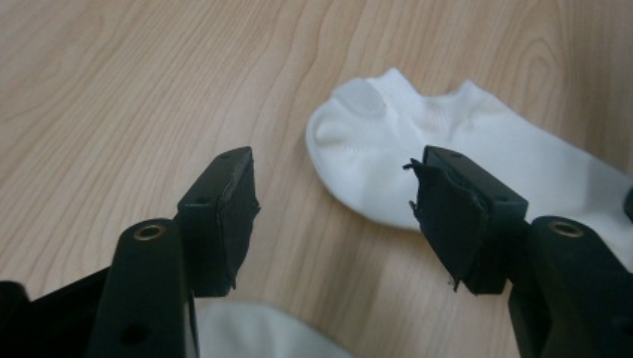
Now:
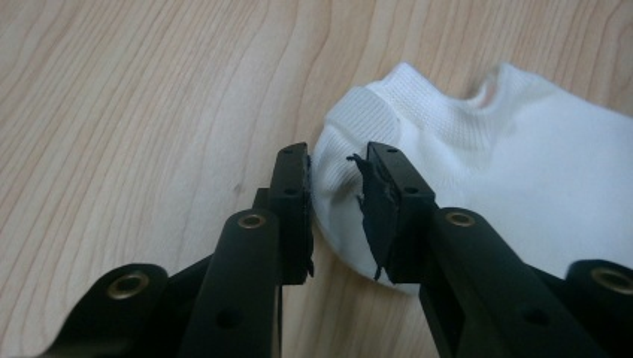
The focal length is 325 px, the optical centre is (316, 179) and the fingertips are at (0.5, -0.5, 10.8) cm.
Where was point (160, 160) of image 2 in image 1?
[182, 143]
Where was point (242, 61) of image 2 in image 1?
[249, 75]
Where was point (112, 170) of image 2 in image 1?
[144, 150]
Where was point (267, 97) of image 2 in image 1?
[267, 101]
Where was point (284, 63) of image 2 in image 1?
[281, 77]
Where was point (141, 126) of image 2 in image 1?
[168, 119]
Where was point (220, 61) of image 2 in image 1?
[232, 75]
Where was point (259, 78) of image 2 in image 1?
[261, 87]
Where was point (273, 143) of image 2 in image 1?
[270, 133]
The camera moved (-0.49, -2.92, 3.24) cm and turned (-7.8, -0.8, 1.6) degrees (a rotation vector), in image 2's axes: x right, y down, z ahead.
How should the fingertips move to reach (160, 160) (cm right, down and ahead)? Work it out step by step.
In image 1: (182, 143)
Lens distortion: small
With the camera's turn undone = (182, 143) rotated by (7.8, 0.8, -1.6) degrees = (183, 101)
Disparity in y = 101 − 160 = -59 px
Pixels from centre = 101 − 179 = -78 px
Depth = (focal length × move down − pixels from centre × move ahead) ÷ disparity = (325 × (-2.92) − (-78) × 3.24) ÷ (-59) = (-949 − (-252.72)) ÷ (-59) = -696.28 ÷ (-59) = 11.8 cm
Right of the camera = (x − centre x) × depth ÷ focal length = (160 − 316) × 11.8 ÷ 325 = -5.7 cm
Down from the camera = (y − centre y) × depth ÷ focal length = (160 − 179) × 11.8 ÷ 325 = -0.7 cm
Offset = (right, down, depth) − fingertips = (-5.7, -0.7, 11.8) − (0.5, -0.5, 10.8) = (-6.2, -0.2, 1.0) cm
Is that point where the fingertips would close? no
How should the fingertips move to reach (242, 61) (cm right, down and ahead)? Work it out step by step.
In image 1: (249, 75)
Lens distortion: small
With the camera's turn undone = (249, 75) rotated by (7.8, 0.8, -1.6) degrees = (247, 26)
Disparity in y = 26 − 61 = -35 px
Pixels from centre = 26 − 179 = -153 px
Depth = (focal length × move down − pixels from centre × move ahead) ÷ disparity = (325 × (-2.92) − (-153) × 3.24) ÷ (-35) = (-949 − (-495.72)) ÷ (-35) = -453.28 ÷ (-35) = 13.0 cm
Right of the camera = (x − centre x) × depth ÷ focal length = (242 − 316) × 13.0 ÷ 325 = -3.0 cm
Down from the camera = (y − centre y) × depth ÷ focal length = (61 − 179) × 13.0 ÷ 325 = -4.7 cm
Offset = (right, down, depth) − fingertips = (-3.0, -4.7, 13.0) − (0.5, -0.5, 10.8) = (-3.5, -4.2, 2.2) cm
Is that point where the fingertips would close? no
